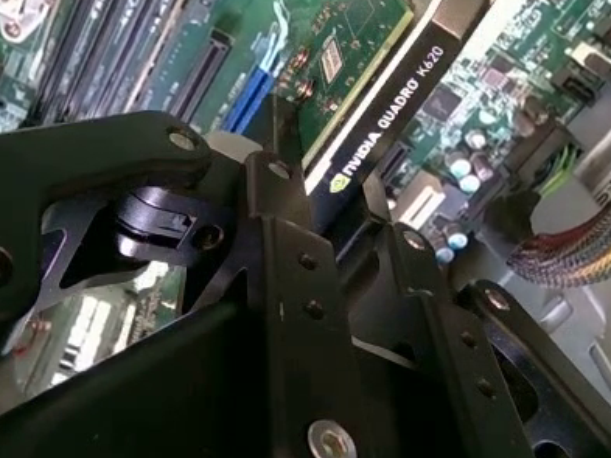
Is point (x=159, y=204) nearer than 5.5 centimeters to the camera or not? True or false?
false
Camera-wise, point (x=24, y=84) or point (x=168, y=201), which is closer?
point (x=168, y=201)
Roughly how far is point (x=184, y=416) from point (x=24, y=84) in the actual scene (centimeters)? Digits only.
19.8
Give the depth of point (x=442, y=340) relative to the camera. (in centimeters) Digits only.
9.5
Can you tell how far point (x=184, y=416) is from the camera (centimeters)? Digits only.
6.9
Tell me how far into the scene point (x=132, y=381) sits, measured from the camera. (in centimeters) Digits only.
6.9
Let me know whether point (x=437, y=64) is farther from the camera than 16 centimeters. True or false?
false
